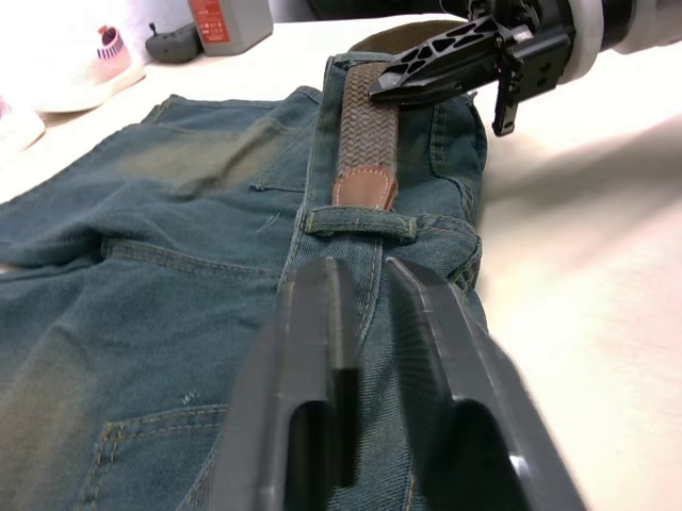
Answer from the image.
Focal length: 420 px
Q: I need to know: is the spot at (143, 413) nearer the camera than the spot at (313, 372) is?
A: no
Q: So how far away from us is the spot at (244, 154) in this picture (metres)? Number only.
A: 0.347
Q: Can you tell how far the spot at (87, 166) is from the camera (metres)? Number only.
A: 0.392
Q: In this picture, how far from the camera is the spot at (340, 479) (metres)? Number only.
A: 0.065
